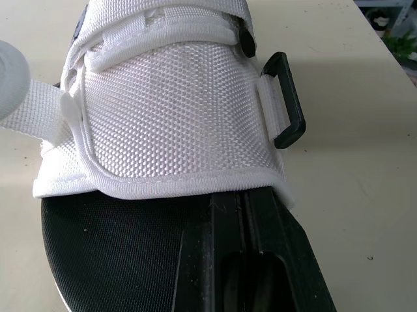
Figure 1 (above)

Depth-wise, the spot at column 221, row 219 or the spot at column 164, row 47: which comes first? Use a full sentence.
For the spot at column 221, row 219 versus the spot at column 164, row 47, closer to the camera is the spot at column 221, row 219.
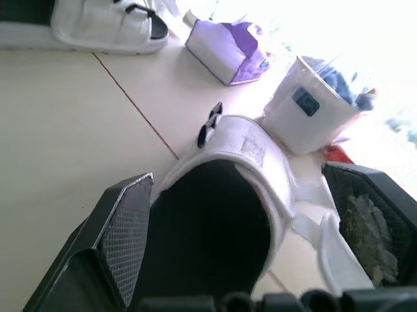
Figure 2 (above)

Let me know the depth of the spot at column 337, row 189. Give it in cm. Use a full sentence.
The distance between the lens and the spot at column 337, row 189 is 8.9 cm.
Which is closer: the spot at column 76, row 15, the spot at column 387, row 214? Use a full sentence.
Of the spot at column 76, row 15 and the spot at column 387, row 214, the lower depth value goes to the spot at column 387, row 214.
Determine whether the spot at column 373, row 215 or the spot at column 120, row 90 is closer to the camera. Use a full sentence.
Of the spot at column 373, row 215 and the spot at column 120, row 90, the shallower in depth is the spot at column 373, row 215.
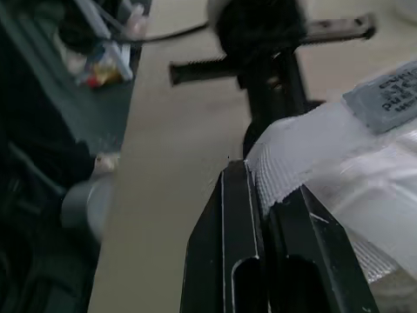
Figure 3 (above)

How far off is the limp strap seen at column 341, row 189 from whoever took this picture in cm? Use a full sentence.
From the lens, the limp strap seen at column 341, row 189 is about 9.2 cm away.
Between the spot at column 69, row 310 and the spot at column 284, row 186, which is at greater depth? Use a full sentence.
In this photo, of the spot at column 69, row 310 and the spot at column 284, row 186, the more distant one is the spot at column 69, row 310.
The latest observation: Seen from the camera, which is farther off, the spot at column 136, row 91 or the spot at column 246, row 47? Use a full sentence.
Of the spot at column 136, row 91 and the spot at column 246, row 47, the more distant from the viewpoint is the spot at column 136, row 91.
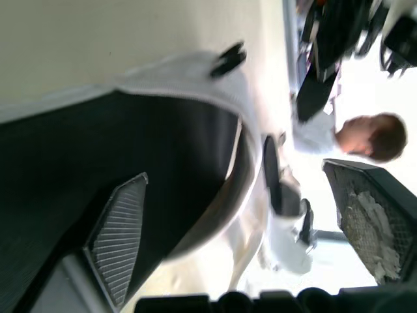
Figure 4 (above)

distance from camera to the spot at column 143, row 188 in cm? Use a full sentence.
The spot at column 143, row 188 is at a depth of 10.1 cm.
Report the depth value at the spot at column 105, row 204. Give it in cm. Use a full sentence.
Seen from the camera, the spot at column 105, row 204 lies at a depth of 7.2 cm.
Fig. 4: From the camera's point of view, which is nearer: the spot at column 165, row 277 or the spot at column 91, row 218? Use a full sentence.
Weighing the spot at column 165, row 277 against the spot at column 91, row 218 for camera distance, the nearer is the spot at column 91, row 218.
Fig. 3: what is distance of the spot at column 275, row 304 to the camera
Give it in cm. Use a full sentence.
Measured from the camera, the spot at column 275, row 304 is 6.5 cm away.
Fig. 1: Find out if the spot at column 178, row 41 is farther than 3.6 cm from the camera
Yes.
